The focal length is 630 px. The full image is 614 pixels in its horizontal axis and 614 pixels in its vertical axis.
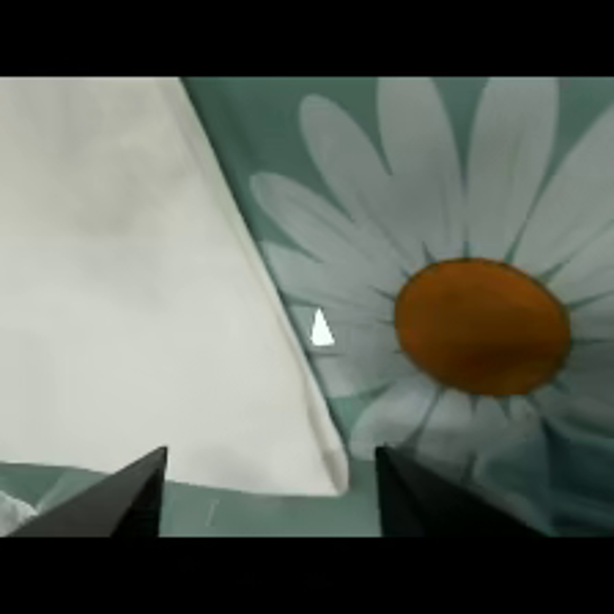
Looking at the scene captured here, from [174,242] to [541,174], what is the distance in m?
0.091

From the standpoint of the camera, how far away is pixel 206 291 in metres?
0.172

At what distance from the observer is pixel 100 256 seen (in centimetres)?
18.4

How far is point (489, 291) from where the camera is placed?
137 mm

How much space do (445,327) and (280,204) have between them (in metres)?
0.048

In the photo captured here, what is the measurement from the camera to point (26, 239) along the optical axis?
0.193 m

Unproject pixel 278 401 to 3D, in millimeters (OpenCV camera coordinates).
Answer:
(3, 17, 182)

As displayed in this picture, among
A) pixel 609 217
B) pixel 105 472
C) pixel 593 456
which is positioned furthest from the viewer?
pixel 105 472

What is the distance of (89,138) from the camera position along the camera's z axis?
0.161 m

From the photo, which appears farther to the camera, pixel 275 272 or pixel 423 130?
pixel 275 272

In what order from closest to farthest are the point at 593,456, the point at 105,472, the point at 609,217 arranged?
the point at 609,217 < the point at 593,456 < the point at 105,472

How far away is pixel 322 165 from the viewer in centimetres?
13.7

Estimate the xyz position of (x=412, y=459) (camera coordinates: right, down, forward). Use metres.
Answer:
(0.042, 0.034, 0.181)

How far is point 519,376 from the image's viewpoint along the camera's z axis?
148 mm

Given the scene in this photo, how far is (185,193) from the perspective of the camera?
0.157 meters

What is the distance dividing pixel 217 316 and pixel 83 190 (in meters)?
0.051

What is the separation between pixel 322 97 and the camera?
0.127m

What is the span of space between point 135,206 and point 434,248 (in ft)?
0.262

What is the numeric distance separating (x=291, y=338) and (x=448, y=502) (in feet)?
0.187

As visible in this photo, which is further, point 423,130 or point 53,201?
point 53,201

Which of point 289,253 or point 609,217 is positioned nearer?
point 609,217

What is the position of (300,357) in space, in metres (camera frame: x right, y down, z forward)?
(0.009, 0.004, 0.171)

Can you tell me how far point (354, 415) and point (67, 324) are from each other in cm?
9.9
